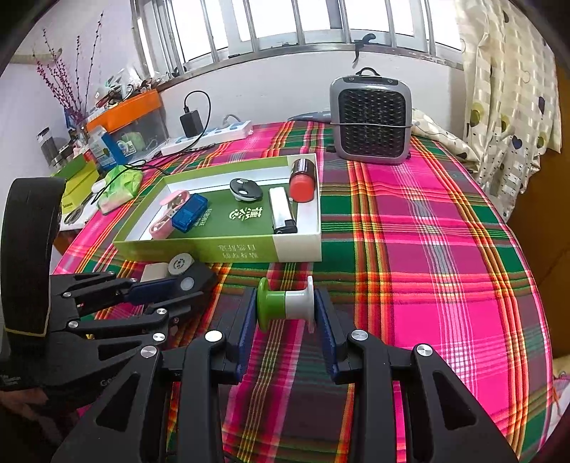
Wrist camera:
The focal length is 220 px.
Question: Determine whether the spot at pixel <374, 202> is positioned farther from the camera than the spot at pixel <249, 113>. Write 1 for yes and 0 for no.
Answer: 0

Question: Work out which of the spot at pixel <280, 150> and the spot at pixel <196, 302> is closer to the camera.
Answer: spot at pixel <196, 302>

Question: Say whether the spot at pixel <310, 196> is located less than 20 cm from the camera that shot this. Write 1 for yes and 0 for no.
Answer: 0

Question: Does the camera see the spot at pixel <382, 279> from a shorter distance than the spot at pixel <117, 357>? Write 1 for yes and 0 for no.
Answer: 0

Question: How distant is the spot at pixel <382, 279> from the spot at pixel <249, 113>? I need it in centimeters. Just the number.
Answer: 66.4

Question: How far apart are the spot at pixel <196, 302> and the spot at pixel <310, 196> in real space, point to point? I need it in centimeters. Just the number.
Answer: 16.0

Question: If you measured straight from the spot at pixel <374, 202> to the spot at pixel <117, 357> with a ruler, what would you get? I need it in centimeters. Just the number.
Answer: 26.3

